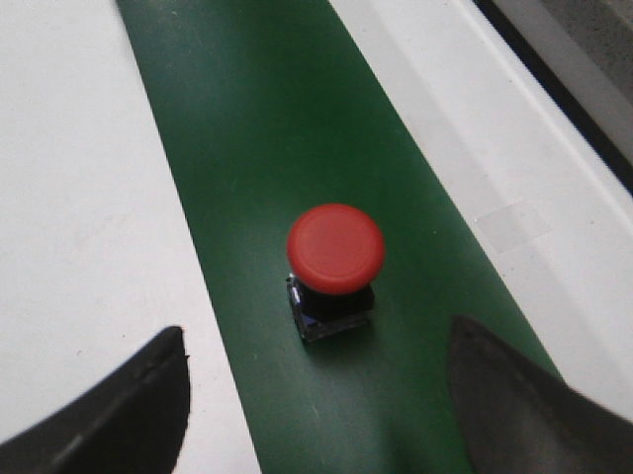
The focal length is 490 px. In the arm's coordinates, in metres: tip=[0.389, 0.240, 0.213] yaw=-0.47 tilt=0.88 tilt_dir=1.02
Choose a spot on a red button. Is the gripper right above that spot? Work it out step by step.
Red button: at (334, 241)
Where the gripper would land: (299, 427)
Offset right in the image ~ 0.009 m
Offset up in the image ~ 0.056 m
Image right, in the arm's axes = (cos(yaw), sin(yaw)) = (cos(-0.47), sin(-0.47)) = (0.892, -0.453)
Image up, in the arm's axes = (-sin(yaw), cos(yaw)) = (0.453, 0.892)
Move = offset right * image right + offset up * image up = 0.009 * (0.892, -0.453) + 0.056 * (0.453, 0.892) = (0.033, 0.046) m
Goal = tip + move = (0.389, 0.240) + (0.033, 0.046) = (0.422, 0.286) m
Length of the move = sqrt(0.033**2 + 0.046**2) = 0.057 m
Lined up (within 0.02 m)? 0.057 >= 0.02, so no
